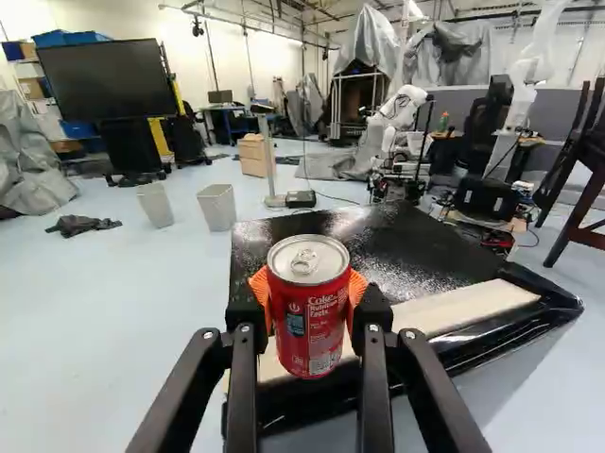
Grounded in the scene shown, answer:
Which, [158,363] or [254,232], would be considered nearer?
[254,232]

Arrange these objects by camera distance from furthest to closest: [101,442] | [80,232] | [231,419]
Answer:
[80,232] → [101,442] → [231,419]

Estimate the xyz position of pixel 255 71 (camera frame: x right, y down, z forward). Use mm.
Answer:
(-1701, -4970, 6796)

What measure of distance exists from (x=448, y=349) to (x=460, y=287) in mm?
110

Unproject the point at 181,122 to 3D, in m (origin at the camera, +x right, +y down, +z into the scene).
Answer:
(-2.351, -2.034, 4.033)

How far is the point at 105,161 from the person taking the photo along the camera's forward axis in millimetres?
4380

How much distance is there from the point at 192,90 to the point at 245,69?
5.805 ft

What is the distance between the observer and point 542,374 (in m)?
0.95

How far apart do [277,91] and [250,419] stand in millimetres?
8988

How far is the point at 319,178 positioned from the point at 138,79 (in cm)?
259.8

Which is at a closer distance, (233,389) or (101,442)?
(233,389)

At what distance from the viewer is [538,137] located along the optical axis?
2.31 m

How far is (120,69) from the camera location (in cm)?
266.5

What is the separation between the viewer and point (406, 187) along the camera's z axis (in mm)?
2300

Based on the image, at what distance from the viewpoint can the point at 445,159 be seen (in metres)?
2.75

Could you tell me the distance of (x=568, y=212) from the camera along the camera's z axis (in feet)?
7.51

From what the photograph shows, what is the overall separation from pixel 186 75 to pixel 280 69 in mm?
3118

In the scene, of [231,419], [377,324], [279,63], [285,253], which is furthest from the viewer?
[279,63]

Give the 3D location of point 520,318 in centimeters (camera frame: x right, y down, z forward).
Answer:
(27.7, 11.1, 29.5)

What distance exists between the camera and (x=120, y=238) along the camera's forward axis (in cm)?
207.3

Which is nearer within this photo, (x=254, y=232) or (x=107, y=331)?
(x=254, y=232)

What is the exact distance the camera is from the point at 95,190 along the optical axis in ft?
11.02

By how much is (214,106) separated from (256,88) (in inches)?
74.05
